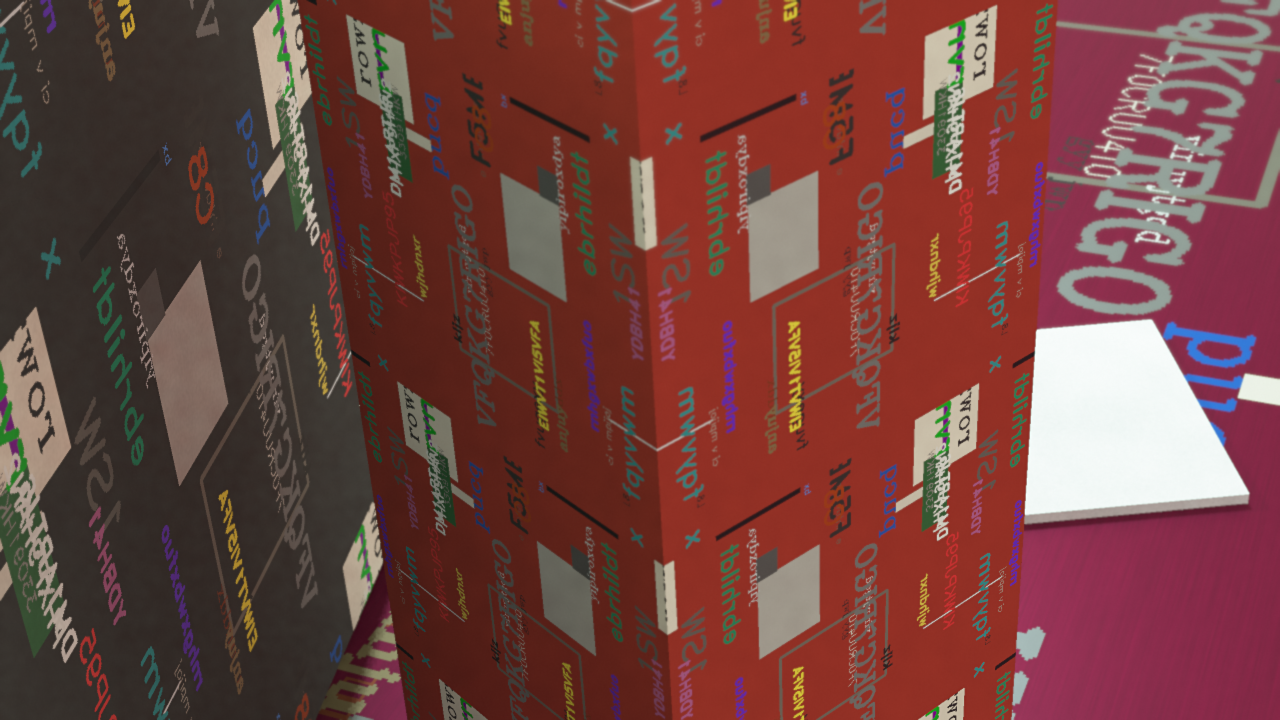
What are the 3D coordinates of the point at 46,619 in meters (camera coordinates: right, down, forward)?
(-0.079, 0.035, 0.273)

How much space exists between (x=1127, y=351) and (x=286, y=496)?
21.1cm

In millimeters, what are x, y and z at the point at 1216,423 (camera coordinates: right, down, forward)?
(129, 14, 455)

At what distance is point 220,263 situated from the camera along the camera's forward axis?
329 millimetres

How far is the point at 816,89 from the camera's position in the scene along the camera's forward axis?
23.4 centimetres

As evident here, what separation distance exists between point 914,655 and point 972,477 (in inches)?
1.13

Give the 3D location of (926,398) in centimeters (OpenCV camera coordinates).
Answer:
(3.8, 0.5, 27.3)

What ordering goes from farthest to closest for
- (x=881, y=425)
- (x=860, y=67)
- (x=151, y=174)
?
(x=151, y=174), (x=881, y=425), (x=860, y=67)

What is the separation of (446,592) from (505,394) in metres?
0.050

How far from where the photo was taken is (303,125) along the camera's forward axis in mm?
365

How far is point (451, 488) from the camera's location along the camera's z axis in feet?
0.943

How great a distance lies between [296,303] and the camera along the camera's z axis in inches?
14.41

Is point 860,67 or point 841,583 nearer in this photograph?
point 860,67

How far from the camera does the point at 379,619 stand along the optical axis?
41.3cm

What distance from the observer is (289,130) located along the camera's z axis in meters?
0.358

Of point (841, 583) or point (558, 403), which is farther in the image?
point (841, 583)

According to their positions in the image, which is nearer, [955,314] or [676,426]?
[676,426]

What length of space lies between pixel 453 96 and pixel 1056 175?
0.340m

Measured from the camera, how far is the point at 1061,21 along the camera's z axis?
64.0cm

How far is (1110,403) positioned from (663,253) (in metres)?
0.255

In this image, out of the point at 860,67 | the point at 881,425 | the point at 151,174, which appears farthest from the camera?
the point at 151,174

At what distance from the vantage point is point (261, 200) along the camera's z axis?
0.346 m
